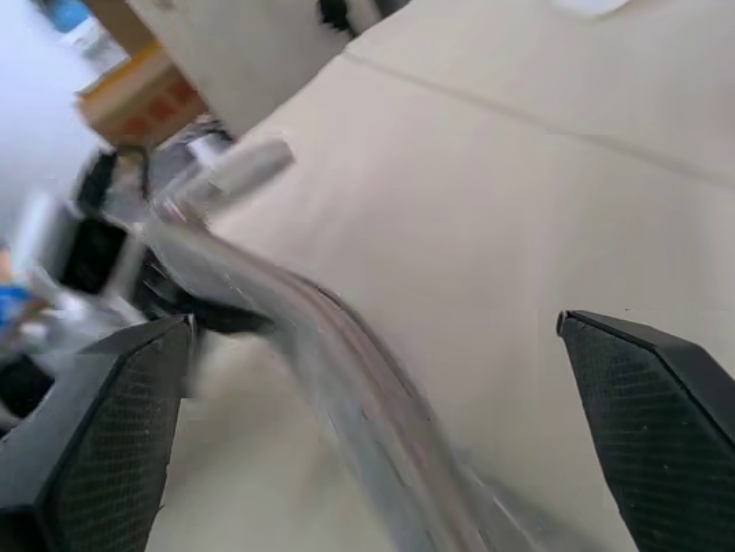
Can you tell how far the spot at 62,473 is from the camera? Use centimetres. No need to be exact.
6 cm
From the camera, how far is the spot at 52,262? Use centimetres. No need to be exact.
25 cm
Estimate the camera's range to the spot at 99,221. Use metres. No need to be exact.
0.26 m
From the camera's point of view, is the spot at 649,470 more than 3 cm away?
yes
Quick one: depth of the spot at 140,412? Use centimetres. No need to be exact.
8 cm
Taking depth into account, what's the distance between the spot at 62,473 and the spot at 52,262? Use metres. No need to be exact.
0.22 m
